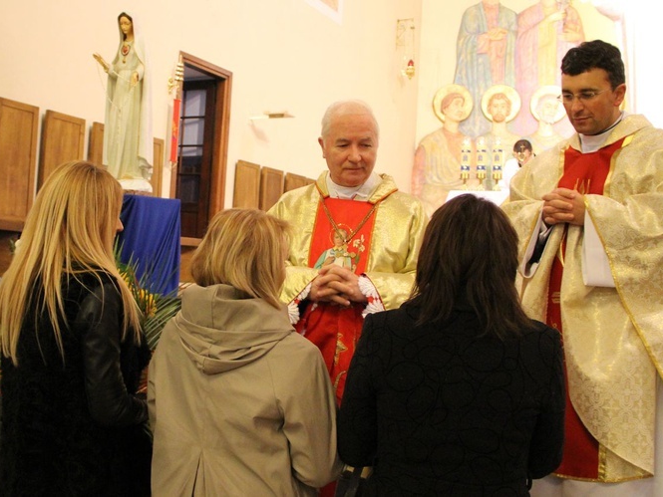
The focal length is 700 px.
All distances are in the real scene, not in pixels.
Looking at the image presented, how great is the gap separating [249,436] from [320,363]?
10.0 inches

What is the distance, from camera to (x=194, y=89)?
9.57 m

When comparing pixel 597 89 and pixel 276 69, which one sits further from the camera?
pixel 276 69

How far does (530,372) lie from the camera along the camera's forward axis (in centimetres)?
154

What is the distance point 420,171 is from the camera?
14124 millimetres

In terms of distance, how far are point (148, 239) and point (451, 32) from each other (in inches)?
415

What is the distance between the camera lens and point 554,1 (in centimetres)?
1335

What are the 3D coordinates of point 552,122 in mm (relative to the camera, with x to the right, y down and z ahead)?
(4166, -2383, 13130)

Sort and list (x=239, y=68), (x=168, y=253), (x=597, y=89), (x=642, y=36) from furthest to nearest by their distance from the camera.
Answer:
(x=642, y=36) → (x=239, y=68) → (x=168, y=253) → (x=597, y=89)

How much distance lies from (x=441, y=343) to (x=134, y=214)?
3990mm

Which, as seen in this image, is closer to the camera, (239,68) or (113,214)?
(113,214)

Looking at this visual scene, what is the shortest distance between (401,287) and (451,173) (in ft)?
38.3

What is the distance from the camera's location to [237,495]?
1.68 m

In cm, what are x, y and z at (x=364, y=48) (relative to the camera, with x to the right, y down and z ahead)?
(60, -363, 1263)

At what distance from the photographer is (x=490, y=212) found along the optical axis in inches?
63.2

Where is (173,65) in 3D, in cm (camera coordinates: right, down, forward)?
(-184, -214, 816)

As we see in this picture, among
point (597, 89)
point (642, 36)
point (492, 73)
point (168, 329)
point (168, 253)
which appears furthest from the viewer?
point (492, 73)

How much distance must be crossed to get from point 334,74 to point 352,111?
9.35 m

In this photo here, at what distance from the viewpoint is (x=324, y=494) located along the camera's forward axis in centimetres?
241

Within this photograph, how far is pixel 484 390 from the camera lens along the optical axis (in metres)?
1.52

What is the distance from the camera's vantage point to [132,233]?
5.12 meters

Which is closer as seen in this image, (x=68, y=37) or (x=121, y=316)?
(x=121, y=316)

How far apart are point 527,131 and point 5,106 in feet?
32.0
